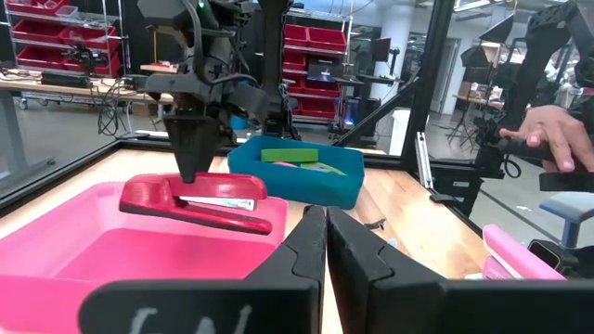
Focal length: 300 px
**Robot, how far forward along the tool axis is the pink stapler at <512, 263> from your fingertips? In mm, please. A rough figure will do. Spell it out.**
one hundred seventy-two millimetres

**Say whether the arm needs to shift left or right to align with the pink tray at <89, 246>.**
left

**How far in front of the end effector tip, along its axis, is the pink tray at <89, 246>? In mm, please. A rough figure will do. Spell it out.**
two hundred sixteen millimetres

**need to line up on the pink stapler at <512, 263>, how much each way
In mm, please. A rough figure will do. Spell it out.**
two hundred twenty millimetres to the right and one hundred fifty millimetres down

